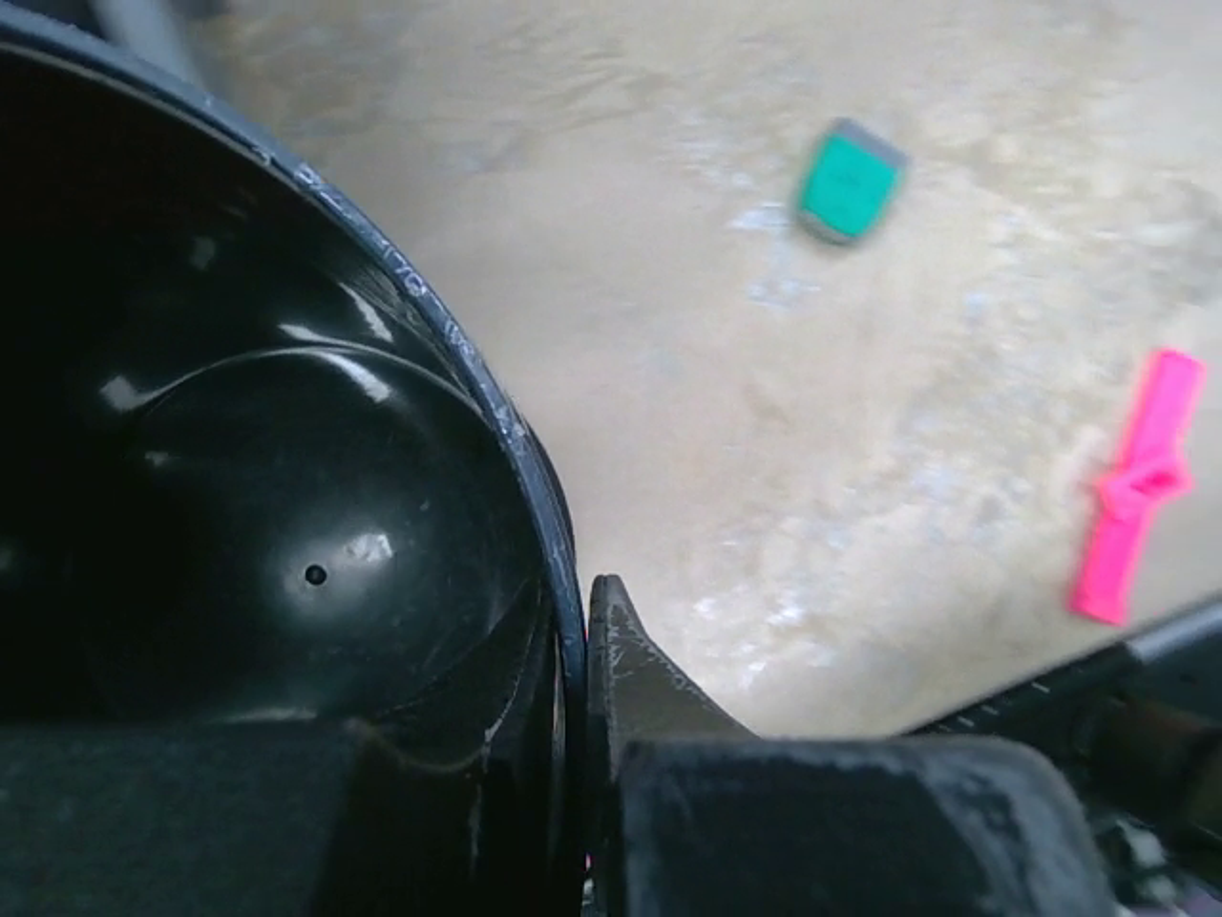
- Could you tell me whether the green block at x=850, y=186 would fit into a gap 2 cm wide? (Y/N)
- N.
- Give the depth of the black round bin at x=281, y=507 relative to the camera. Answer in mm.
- Approximately 192 mm.
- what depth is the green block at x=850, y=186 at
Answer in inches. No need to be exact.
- It's 15 in away.
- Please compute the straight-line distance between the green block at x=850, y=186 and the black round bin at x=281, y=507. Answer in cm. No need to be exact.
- Around 31 cm, point to point.
